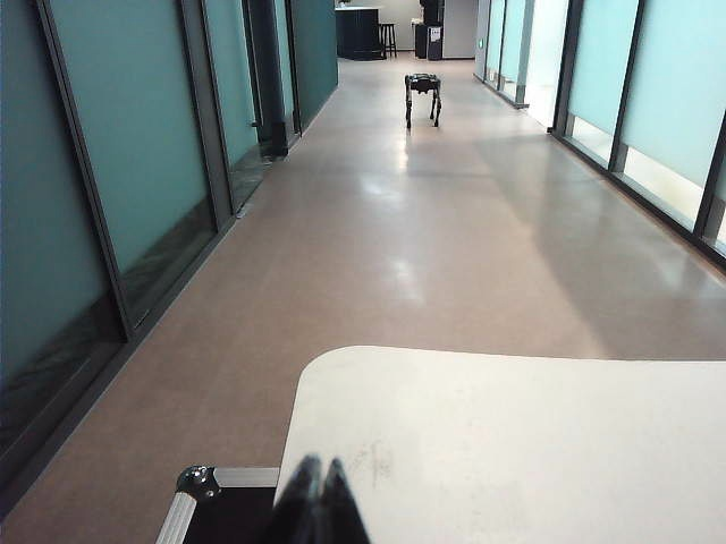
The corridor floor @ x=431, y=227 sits 2.83 metres from the camera.
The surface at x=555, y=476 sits 0.31 metres from the camera.
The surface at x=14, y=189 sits 1.29 metres from the camera.
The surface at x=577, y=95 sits 4.25 metres from the camera.
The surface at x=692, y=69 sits 2.61 metres from the camera.
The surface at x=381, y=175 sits 3.74 metres from the camera.
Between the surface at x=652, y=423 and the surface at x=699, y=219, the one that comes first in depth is the surface at x=652, y=423.
